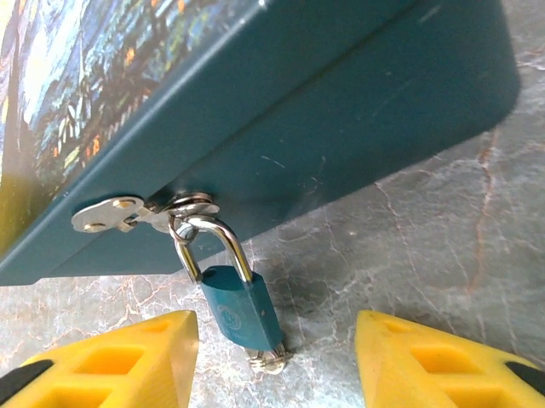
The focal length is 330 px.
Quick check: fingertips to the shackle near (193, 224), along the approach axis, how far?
1.0 cm

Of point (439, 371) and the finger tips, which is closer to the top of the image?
the finger tips

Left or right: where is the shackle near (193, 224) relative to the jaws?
left

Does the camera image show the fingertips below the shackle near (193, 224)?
yes

